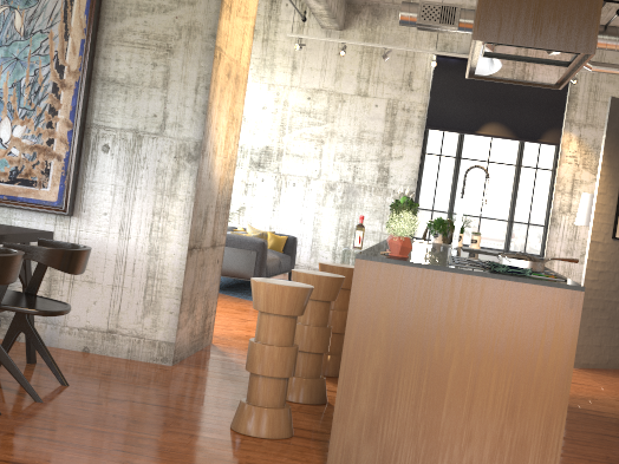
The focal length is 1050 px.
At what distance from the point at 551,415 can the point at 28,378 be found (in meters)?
3.70

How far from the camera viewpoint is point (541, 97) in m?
19.1

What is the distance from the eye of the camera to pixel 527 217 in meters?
19.3

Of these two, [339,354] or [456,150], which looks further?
[456,150]

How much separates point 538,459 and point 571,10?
2.44m

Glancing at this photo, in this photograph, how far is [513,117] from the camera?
19.2m

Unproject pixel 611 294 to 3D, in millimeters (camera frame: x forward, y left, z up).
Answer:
(12191, -3523, -731)

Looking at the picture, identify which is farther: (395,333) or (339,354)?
(339,354)

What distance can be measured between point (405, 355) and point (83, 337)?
3.81 metres

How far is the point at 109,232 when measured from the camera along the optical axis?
864 cm

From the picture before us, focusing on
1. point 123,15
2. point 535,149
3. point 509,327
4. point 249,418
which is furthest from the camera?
point 535,149

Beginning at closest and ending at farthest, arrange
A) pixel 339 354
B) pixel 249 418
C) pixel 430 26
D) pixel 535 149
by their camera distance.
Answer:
1. pixel 249 418
2. pixel 339 354
3. pixel 430 26
4. pixel 535 149

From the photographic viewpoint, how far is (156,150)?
8579 mm

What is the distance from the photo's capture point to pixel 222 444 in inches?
246

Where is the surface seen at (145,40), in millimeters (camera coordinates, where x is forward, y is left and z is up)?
(8568, 1337, 1565)

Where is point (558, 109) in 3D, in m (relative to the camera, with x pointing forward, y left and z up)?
(19.06, -4.54, 2.24)

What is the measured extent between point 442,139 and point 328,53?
8.74ft

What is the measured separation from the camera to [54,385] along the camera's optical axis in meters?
7.25

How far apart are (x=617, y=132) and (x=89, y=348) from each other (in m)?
6.61

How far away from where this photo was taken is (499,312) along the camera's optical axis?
5.66m

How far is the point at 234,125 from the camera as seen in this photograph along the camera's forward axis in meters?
9.69

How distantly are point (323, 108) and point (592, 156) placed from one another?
5.02 metres

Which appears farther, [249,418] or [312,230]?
[312,230]
